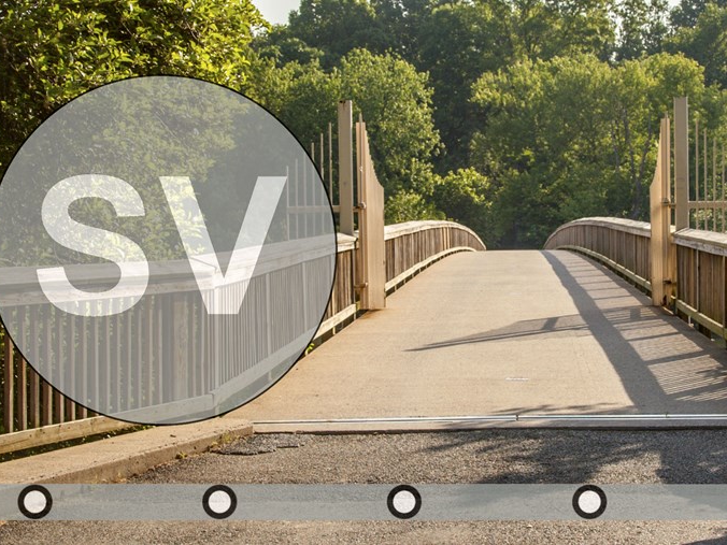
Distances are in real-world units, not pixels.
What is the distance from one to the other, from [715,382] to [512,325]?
16.2 ft

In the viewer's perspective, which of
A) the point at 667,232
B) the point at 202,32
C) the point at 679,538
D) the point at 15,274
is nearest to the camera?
the point at 679,538

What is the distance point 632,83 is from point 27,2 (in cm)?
6663

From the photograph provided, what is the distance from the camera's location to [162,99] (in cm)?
1209

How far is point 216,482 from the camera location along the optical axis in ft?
21.6

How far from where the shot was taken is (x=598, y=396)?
909cm

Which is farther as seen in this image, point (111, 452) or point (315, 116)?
point (315, 116)

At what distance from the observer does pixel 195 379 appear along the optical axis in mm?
8123

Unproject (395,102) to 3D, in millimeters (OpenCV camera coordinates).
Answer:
(1661, -8856, 70871)

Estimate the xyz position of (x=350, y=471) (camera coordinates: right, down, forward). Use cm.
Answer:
(-6, 98, 669)

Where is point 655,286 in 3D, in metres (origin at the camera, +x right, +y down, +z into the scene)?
(3.38, 0.16, 15.55)

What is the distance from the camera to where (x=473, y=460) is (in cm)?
686

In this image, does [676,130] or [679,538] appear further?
[676,130]

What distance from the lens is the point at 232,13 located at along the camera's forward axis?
12405mm

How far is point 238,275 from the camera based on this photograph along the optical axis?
29.0ft

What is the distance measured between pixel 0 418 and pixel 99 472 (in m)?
0.75

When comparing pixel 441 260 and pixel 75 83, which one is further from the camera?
pixel 441 260

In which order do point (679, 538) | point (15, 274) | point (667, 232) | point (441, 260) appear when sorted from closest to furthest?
point (679, 538) < point (15, 274) < point (667, 232) < point (441, 260)

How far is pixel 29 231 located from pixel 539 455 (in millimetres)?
4474

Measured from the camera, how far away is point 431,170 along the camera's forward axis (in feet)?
260

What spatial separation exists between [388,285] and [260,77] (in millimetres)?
40753

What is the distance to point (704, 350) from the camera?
37.1 feet

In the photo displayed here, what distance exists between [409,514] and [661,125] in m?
10.5
